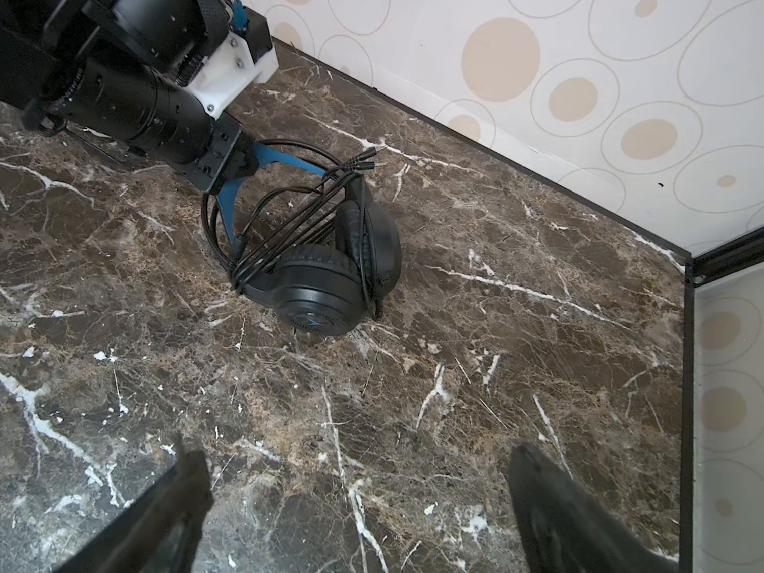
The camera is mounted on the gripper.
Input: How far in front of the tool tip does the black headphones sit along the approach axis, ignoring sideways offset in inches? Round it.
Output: 7 in
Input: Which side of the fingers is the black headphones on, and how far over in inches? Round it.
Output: 1 in left
